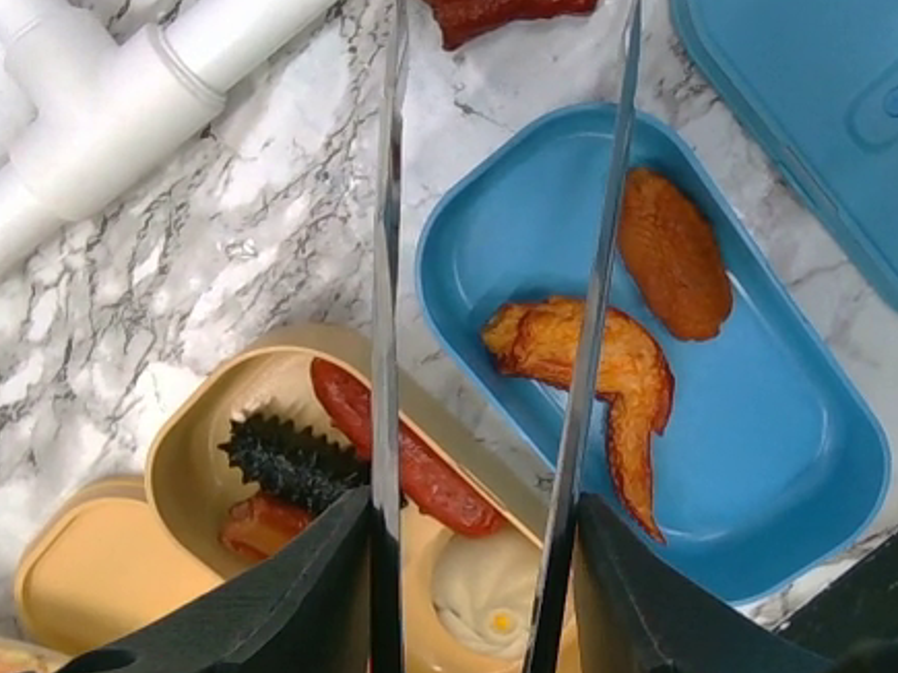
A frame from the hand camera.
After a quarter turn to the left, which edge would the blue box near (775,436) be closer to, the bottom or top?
top
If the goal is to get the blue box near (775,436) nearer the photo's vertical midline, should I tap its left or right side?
right
